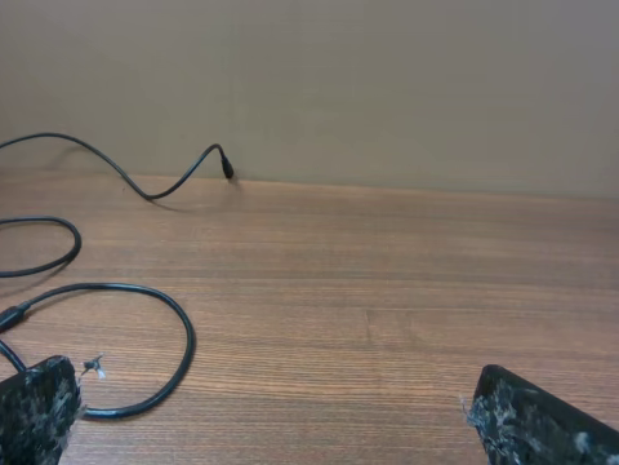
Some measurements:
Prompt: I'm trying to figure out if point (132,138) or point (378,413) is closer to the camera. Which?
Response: point (378,413)

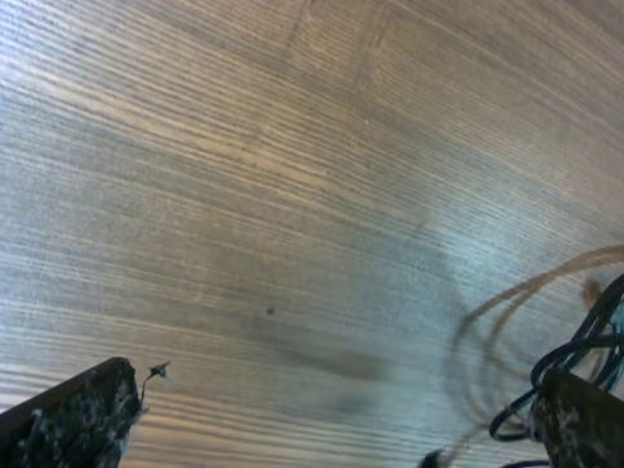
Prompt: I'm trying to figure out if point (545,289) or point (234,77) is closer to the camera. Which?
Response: point (234,77)

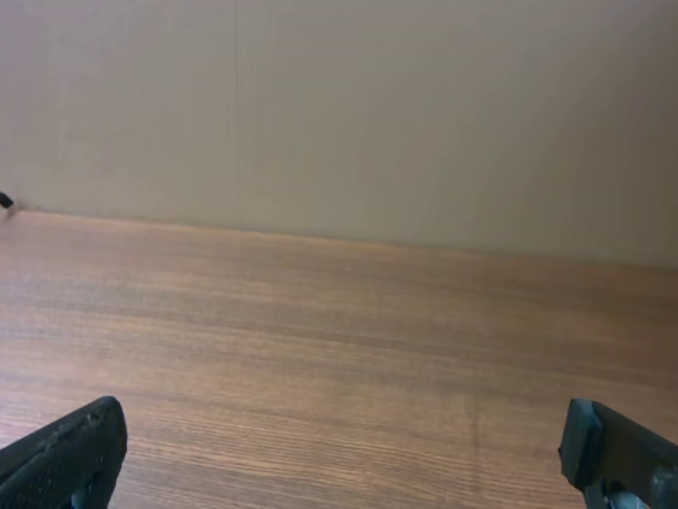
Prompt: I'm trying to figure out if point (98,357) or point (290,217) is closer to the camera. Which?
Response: point (98,357)

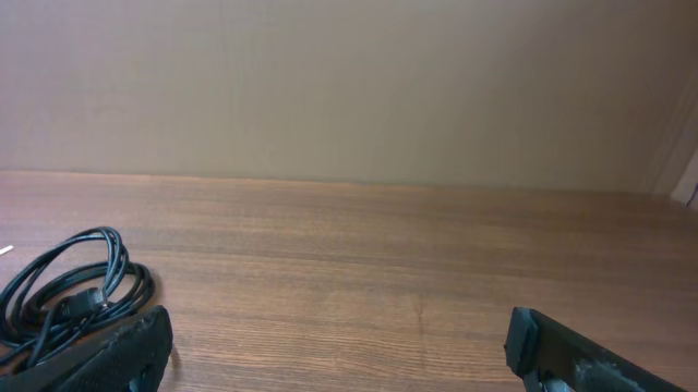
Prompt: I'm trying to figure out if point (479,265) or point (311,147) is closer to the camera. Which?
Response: point (479,265)

